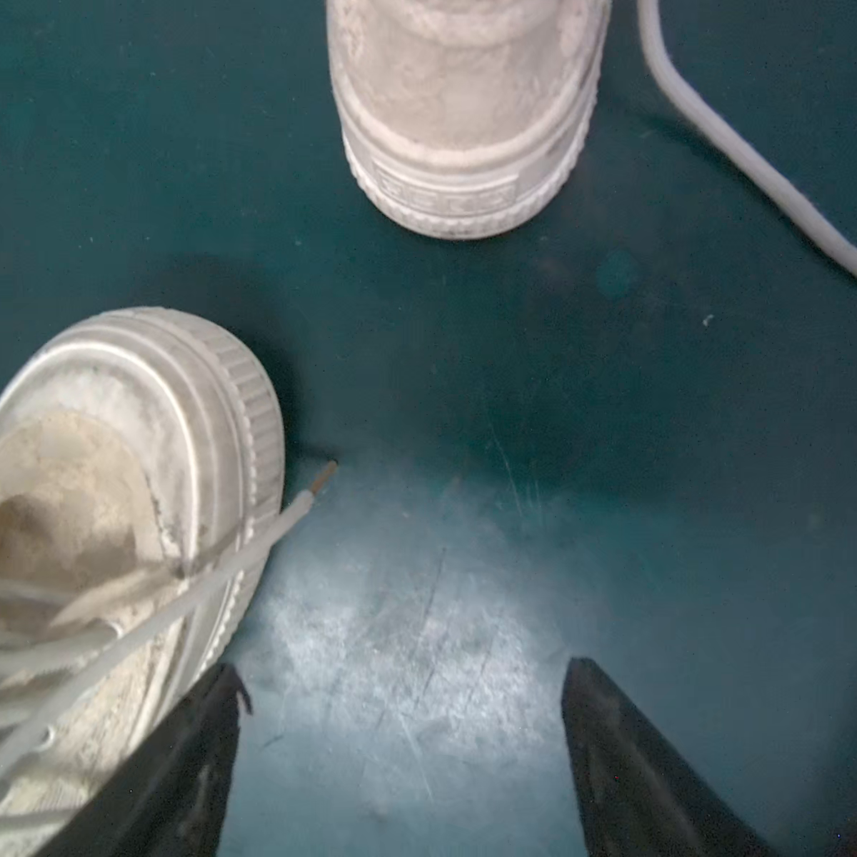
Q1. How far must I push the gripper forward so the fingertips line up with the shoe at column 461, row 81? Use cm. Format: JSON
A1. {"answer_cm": 6.6}

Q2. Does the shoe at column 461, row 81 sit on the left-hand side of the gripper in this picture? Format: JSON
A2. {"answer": false}

